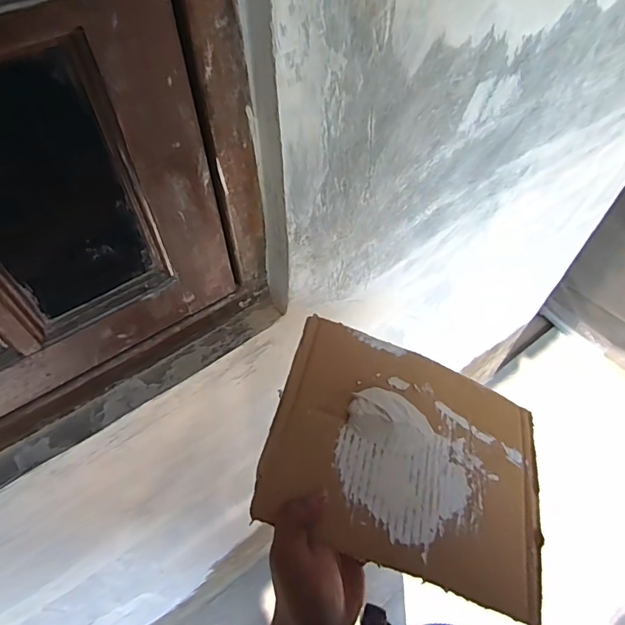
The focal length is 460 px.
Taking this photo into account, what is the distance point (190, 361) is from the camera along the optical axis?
467 mm

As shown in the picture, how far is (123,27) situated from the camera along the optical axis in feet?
0.822

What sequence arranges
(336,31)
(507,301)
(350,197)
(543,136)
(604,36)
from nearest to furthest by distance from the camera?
(336,31), (350,197), (604,36), (543,136), (507,301)

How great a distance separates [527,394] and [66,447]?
1.607 metres

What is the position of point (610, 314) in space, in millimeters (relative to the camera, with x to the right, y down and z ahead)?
(951, 5, 1485)

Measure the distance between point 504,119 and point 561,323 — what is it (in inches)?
55.41

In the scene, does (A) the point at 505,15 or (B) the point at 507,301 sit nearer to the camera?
(A) the point at 505,15

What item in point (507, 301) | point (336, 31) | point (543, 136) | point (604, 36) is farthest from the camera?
point (507, 301)

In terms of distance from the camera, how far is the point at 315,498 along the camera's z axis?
1.066 feet

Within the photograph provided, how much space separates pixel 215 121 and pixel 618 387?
5.835 ft

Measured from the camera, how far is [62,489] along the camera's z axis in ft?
1.516

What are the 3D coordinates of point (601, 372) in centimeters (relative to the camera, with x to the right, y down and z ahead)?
(102.5, 21.2, 165.8)

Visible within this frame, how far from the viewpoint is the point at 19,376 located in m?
0.372

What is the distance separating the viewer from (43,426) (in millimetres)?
424

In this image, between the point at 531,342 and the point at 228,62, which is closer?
the point at 228,62

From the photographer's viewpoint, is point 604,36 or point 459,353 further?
point 459,353

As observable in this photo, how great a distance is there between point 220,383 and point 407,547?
256 millimetres

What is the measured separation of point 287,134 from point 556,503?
1.644 meters

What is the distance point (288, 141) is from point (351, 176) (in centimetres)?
8.9

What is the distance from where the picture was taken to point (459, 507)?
0.374 metres

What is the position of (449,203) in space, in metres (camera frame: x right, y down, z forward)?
(0.167, -0.134, 0.559)

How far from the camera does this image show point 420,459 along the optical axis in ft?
1.252

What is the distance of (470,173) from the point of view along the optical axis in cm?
54.6
